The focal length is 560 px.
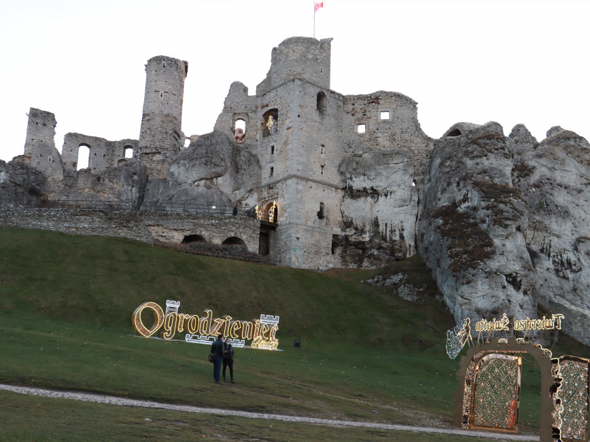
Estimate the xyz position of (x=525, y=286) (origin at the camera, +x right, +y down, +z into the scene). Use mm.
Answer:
(16469, 4654, 40185)

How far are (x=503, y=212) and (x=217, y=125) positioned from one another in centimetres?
3350

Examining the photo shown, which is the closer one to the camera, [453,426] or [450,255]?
[453,426]

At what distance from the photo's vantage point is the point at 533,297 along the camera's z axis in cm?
4043

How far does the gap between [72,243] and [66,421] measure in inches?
1176

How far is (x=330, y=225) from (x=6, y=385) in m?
42.4

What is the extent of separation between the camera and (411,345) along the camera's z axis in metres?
37.6

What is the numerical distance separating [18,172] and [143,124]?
1463 centimetres

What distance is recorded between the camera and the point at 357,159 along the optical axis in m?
59.6

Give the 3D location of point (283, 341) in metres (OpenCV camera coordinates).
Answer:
(-0.72, 7.33, 34.21)

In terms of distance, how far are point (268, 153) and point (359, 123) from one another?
10.7 metres

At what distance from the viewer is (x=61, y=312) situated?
102 feet

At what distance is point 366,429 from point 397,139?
4721 centimetres

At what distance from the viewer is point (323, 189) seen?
5710 cm

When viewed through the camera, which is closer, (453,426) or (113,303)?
(453,426)

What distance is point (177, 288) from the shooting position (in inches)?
1455

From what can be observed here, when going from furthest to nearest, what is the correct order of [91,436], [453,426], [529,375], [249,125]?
[249,125] → [529,375] → [453,426] → [91,436]

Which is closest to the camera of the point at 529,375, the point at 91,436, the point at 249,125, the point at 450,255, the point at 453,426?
the point at 91,436

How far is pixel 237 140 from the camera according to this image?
2820 inches

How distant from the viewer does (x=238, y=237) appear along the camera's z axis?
4953cm

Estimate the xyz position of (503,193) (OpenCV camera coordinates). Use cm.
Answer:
(1654, -222, 4470)

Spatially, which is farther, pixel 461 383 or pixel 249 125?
pixel 249 125

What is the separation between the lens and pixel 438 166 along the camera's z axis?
5189 centimetres
